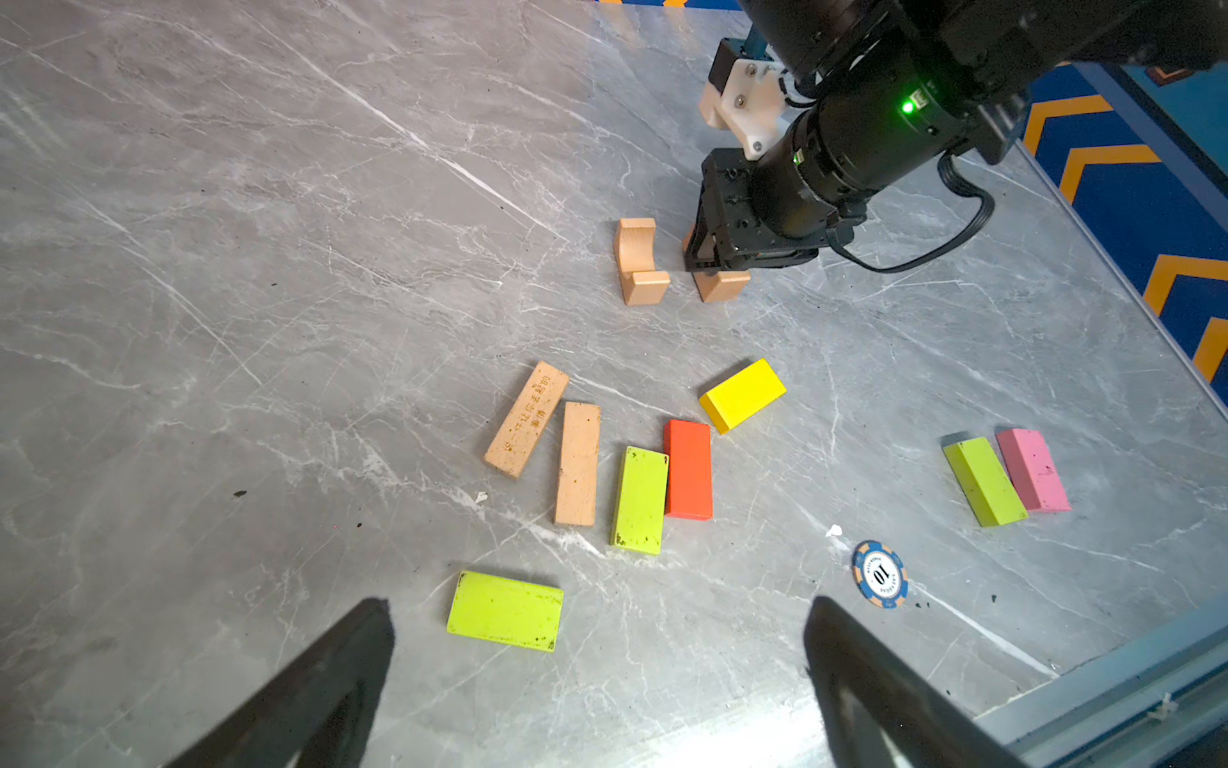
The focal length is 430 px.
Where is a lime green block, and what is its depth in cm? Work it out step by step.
Location: (505, 612)
Endpoints: (453, 600), (559, 621)
Span in pixels = √((559 − 453)² + (621 − 600)²) = 108 px
Physical span ≈ 6.0 cm
Distance from the camera = focal length × physical span ÷ span in pixels = 430 × 6.0 ÷ 108 = 23.9 cm
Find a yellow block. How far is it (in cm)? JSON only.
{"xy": [752, 388], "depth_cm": 32.3}
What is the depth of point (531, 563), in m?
0.266
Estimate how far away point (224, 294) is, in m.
0.296
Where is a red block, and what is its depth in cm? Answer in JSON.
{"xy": [688, 438], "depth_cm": 30.0}
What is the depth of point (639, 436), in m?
0.311
